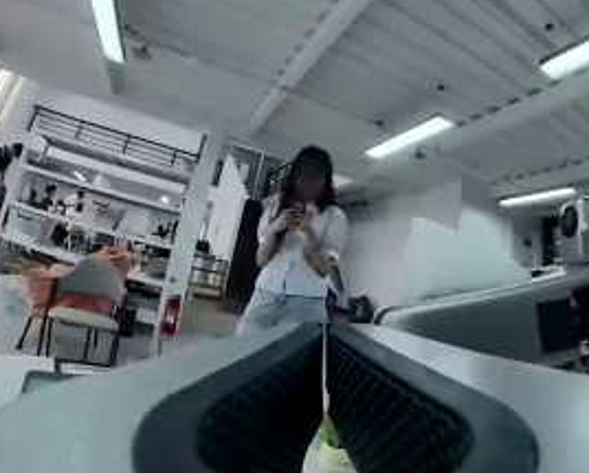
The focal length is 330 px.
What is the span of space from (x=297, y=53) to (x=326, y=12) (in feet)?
1.937

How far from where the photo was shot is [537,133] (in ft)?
10.422

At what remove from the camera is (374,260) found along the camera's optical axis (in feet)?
19.614

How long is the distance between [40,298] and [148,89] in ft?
9.749

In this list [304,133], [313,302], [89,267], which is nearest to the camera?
[313,302]

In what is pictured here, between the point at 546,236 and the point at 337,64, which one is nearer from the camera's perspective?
the point at 337,64

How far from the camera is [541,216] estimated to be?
17.241 ft

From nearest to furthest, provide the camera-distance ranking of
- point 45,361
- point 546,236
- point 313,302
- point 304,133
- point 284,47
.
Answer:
point 45,361 → point 313,302 → point 284,47 → point 304,133 → point 546,236

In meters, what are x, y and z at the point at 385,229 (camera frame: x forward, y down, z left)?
(5.850, -0.090, -1.629)

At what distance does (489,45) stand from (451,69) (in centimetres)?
44.2

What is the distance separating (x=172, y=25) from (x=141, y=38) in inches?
18.49

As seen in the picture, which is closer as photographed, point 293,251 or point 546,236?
point 293,251

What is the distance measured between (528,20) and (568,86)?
97.6 cm

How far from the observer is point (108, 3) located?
189.4 centimetres

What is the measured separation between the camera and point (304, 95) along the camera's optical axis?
10.956 ft

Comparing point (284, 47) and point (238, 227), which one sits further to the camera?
point (238, 227)

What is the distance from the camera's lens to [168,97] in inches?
163.56

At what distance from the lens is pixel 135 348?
305.9 centimetres

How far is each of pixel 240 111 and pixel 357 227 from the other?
3322 mm

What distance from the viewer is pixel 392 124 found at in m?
3.714

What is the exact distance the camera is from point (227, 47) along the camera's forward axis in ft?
9.254

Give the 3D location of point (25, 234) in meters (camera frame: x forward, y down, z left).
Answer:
(3.209, 0.101, 2.968)

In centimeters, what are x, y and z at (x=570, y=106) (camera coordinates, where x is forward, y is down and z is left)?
(254.1, -119.8, -280.6)
